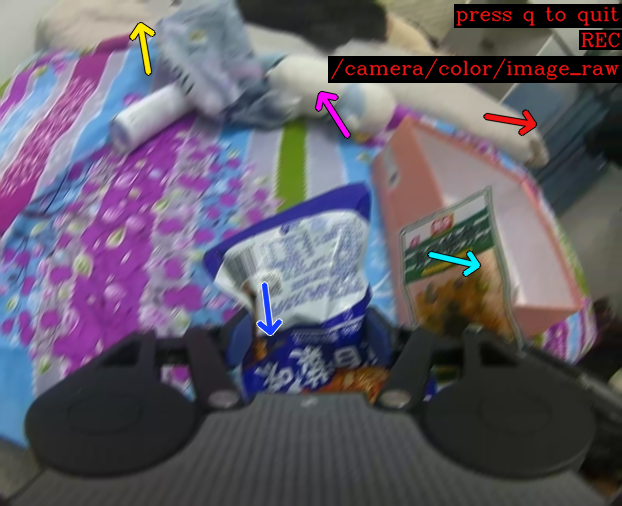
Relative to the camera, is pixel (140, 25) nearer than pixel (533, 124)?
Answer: yes
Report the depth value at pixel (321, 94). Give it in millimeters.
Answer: 425
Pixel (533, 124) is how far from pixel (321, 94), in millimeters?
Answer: 1742
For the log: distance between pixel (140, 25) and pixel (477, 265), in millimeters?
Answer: 745
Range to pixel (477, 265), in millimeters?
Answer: 176
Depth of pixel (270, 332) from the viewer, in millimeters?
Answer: 138
